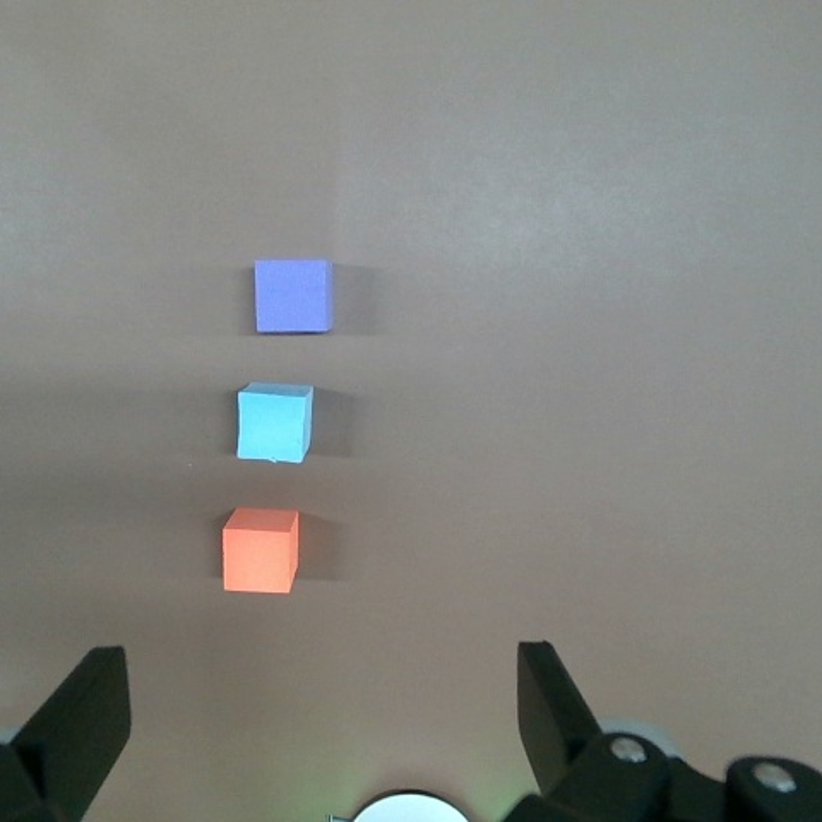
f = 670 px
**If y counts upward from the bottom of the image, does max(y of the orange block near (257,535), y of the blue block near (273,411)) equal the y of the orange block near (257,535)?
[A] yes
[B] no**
[B]

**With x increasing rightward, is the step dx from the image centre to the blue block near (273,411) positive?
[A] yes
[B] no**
[B]

